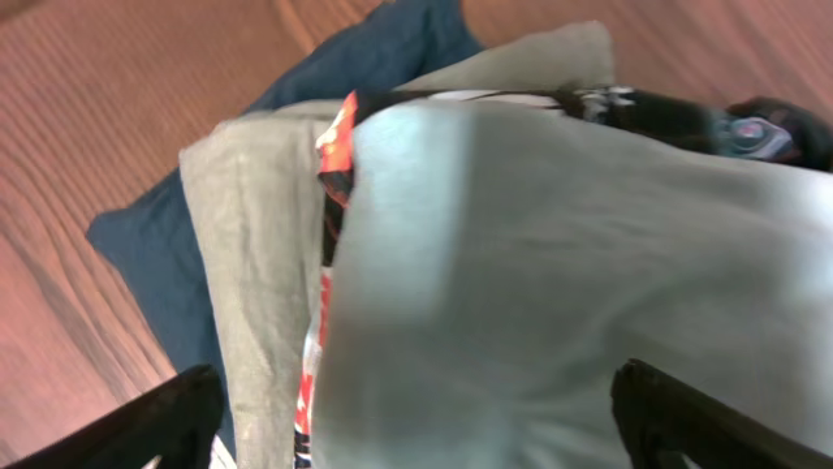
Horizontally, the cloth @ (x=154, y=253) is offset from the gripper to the left.
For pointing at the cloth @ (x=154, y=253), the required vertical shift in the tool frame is down.
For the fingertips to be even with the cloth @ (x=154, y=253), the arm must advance 12.7cm.
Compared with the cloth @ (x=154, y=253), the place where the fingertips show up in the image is lower.
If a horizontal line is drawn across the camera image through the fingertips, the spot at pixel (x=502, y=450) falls below it.
